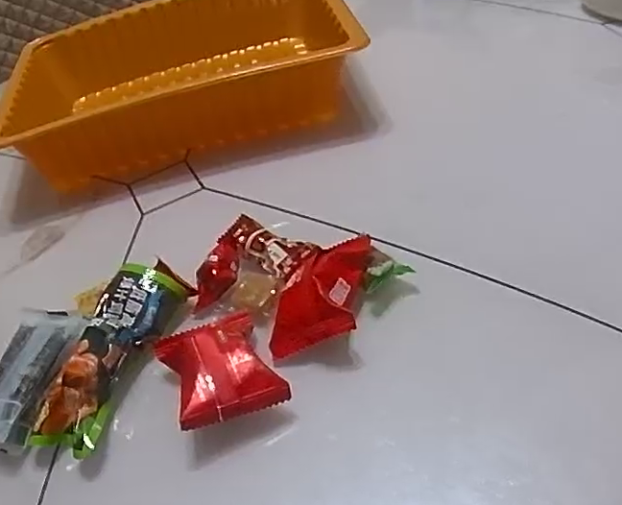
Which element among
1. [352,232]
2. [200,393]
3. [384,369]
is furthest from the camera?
[352,232]

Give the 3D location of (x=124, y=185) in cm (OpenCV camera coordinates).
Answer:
(-13.4, -5.2, 51.5)

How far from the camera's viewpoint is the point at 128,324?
0.37 metres

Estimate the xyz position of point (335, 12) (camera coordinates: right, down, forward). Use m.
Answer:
(0.020, -0.182, 0.520)

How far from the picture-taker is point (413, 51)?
60.4 cm

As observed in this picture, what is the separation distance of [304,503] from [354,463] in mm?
29

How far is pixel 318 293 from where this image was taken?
1.143 ft

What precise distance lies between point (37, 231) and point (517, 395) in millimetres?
350

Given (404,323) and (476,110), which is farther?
(476,110)

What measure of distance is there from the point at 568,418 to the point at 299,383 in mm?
131

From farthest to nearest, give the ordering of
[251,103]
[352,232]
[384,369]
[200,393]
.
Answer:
1. [251,103]
2. [352,232]
3. [384,369]
4. [200,393]

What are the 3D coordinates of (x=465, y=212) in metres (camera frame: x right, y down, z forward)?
(0.092, -0.026, 0.427)

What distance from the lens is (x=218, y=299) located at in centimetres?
39.3

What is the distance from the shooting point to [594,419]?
30.5 cm

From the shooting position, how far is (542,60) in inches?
22.12

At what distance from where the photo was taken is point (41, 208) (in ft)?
1.69

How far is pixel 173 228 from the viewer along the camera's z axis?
0.46 m

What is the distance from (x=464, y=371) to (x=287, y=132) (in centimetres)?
25.5

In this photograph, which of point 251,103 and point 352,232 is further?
point 251,103

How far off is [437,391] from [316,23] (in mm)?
387

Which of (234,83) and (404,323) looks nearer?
(404,323)

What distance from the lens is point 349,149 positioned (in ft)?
1.63

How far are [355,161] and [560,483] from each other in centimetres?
26.6
